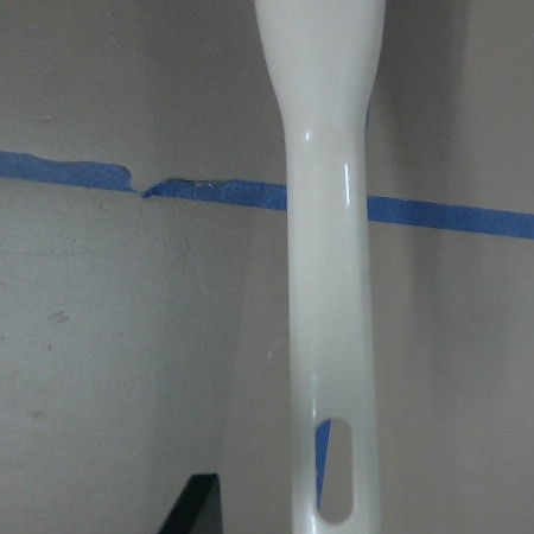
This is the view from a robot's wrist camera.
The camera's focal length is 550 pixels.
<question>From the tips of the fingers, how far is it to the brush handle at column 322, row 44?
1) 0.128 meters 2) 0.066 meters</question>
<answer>1)</answer>
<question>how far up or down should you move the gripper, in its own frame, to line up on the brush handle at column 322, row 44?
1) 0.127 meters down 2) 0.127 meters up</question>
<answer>2)</answer>
